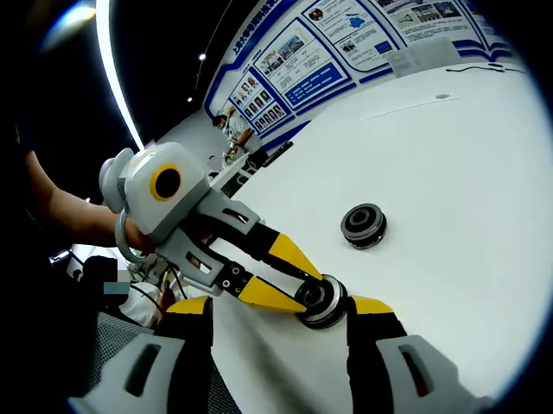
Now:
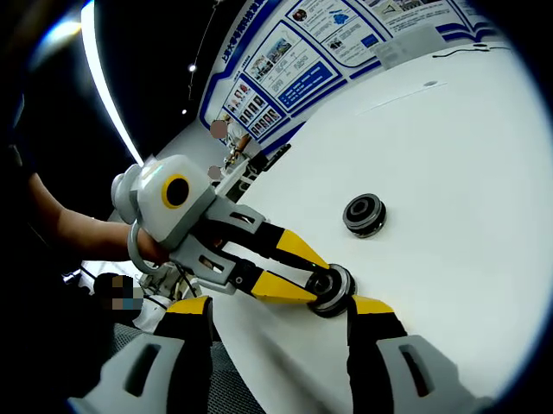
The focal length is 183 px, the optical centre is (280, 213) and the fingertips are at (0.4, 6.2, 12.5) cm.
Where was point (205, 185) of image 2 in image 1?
[198, 178]
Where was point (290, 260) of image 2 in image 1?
[282, 267]
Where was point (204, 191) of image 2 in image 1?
[196, 184]
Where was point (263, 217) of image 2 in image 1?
[258, 217]
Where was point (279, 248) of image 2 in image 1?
[271, 254]
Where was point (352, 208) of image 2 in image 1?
[351, 217]
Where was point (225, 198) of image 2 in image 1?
[219, 192]
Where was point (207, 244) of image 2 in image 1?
[196, 240]
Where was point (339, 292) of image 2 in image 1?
[330, 305]
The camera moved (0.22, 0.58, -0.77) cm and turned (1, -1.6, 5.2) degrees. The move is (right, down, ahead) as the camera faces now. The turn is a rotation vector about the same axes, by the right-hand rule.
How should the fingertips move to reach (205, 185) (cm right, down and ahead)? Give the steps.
In image 1: (198, 178)
Lens distortion: small
Without the rotation = (198, 178) rotated by (-1, 1.6, -5.2) degrees = (202, 189)
Parallax in y = 189 - 185 = 4 px, too small to triangulate
Depth ≈ 15.2 cm
Right of the camera ≈ -6.7 cm
Down from the camera ≈ -2.5 cm
Offset = (right, down, depth) - fingertips = (-6.7, -2.5, 15.2) - (0.4, 6.2, 12.5) = (-7.1, -8.7, 2.7) cm
Would closing now pinch that exact spot? no
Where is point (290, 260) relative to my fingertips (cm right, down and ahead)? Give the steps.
In image 1: (282, 267)
Lens distortion: small
Without the rotation = (282, 267) rotated by (-1, 1.6, -5.2) degrees = (292, 270)
Parallax in y = 270 - 260 = 10 px
Pixels from centre = 270 - 213 = 57 px
Depth = (focal length · move down - pixels from centre · move ahead) / parallax = (183 · 0.58 - 57 · (-0.77)) / 10 = (106.14 - (-43.89)) / 10 = 150.03 / 10 = 15.0 cm
Right of the camera ≈ 0.9 cm
Down from the camera ≈ 4.0 cm
Offset = (right, down, depth) - fingertips = (0.9, 4.0, 15.0) - (0.4, 6.2, 12.5) = (0.5, -2.2, 2.5) cm
Would closing now pinch that exact spot? no
